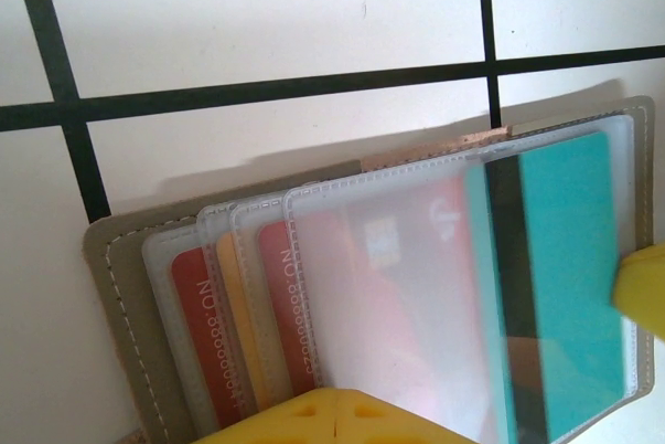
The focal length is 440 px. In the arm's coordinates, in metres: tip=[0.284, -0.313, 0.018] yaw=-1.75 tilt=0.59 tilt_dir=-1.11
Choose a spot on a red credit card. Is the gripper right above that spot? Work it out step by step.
Red credit card: at (190, 273)
Spot straight below the gripper: (314, 391)
Gap right in the image ≈ -0.029 m
Gap up in the image ≈ 0.031 m
Image right, in the arm's axes = (cos(yaw), sin(yaw)) = (cos(-1.75), sin(-1.75)) = (-0.178, -0.984)
Image up, in the arm's axes = (-sin(yaw), cos(yaw)) = (0.984, -0.178)
Move = gap right · image right + gap up · image up = -0.029 · (-0.178, -0.984) + 0.031 · (0.984, -0.178) = (0.036, 0.023) m
Goal = tip + move = (0.284, -0.313) + (0.036, 0.023) = (0.320, -0.290) m
Distance to move = √(0.036² + 0.023²) = 0.043 m
Lined up (within 0.02 m)? 0.043 ≥ 0.02, so no
